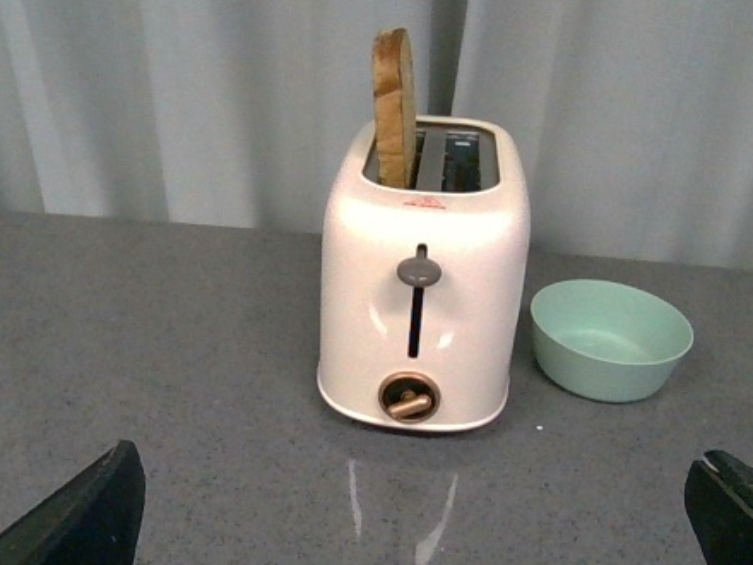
the white pop-up toaster at pixel 423,261 lateral side vs the fingertips:
Right.
the white pop-up toaster at pixel 423,261 approach depth from the fingertips:
26 centimeters.
sensor-to-brown slice at pixel 392,67 distance:
41 centimeters.
